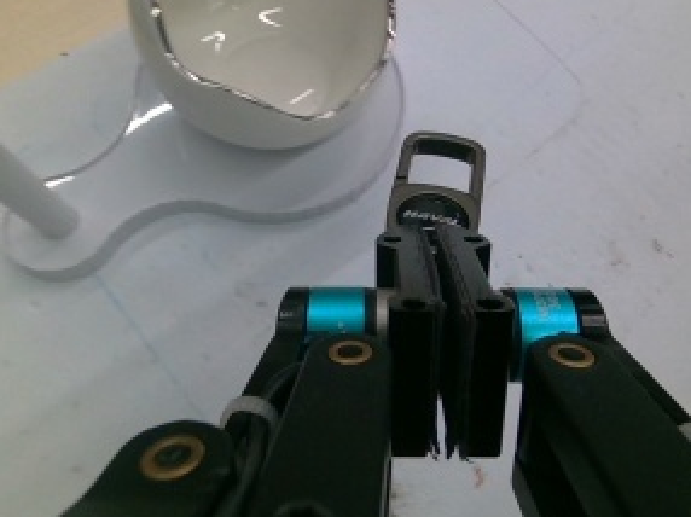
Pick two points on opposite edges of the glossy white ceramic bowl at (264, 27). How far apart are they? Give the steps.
Physical span ≈ 12.4 cm
Edges: (141, 51), (390, 51)
Span in pixels = 390 - 141 = 249 px
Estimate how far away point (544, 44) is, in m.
0.388
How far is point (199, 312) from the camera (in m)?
0.291
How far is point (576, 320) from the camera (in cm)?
8.4
